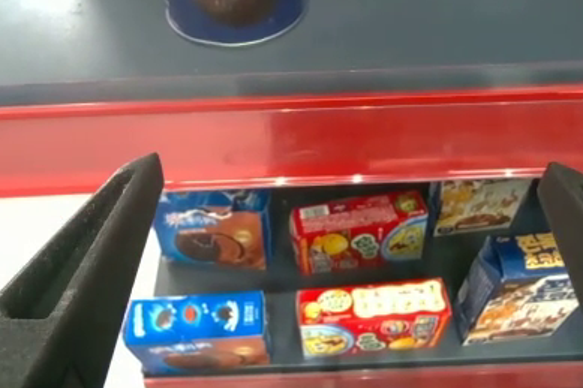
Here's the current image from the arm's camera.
The longest measurement of the orange box at pixel (369, 318) is around 150 millimetres.
The orange box at pixel (369, 318) lies at roughly 485 millimetres from the camera.
